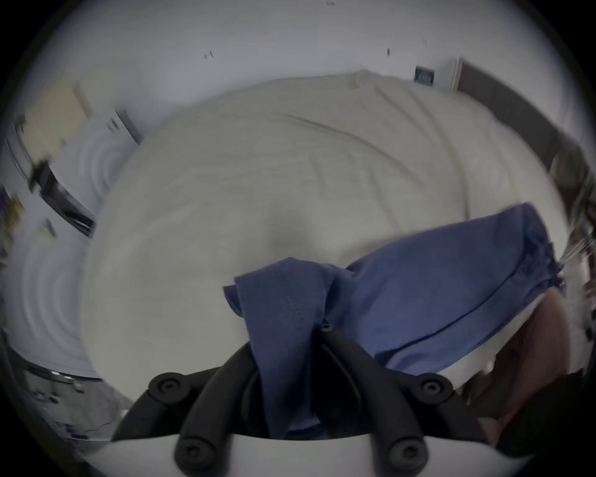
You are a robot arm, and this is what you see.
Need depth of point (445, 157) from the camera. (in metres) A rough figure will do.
0.27m

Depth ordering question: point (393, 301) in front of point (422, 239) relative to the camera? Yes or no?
yes

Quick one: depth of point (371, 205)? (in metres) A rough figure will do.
0.24m

